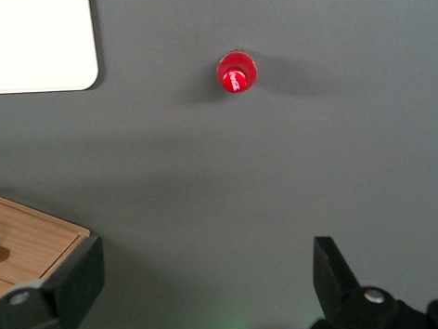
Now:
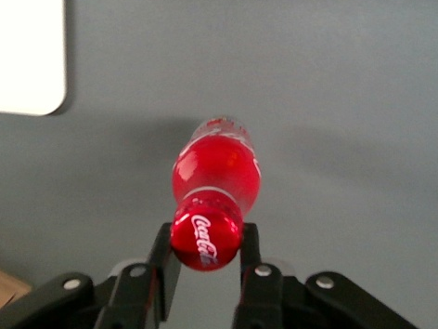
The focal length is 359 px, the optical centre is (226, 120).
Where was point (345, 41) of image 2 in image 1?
out of view
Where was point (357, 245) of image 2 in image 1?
[340, 161]
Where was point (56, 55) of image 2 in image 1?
[87, 42]
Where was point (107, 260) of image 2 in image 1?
[146, 199]
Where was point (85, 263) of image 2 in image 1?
[130, 204]
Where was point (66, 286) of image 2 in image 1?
on the gripper
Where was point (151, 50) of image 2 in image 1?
[159, 28]
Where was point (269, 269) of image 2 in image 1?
on the gripper
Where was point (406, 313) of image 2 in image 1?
[388, 212]
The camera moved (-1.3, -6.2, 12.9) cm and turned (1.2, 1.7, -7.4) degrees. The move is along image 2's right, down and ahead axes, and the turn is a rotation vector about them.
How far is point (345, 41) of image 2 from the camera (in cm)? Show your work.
Match in image 1: out of view, so can't triangulate
Depth by eye ≈ 41.9 cm
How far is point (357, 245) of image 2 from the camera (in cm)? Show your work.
Match in image 1: (340, 161)
Lens distortion: small
Without the rotation = (340, 161) rotated by (-1.2, -1.7, 7.4) degrees = (322, 182)
Shift in y = 182 - 245 = -63 px
Pixels from centre = 182 - 120 = 62 px
Depth = (focal length * move down - pixels from centre * move ahead) / shift = (359 * (-6.2) - 62 * 12.9) / (-63) = (-2225.8 - 799.8) / (-63) = -3025.6 / (-63) = 48.0 cm
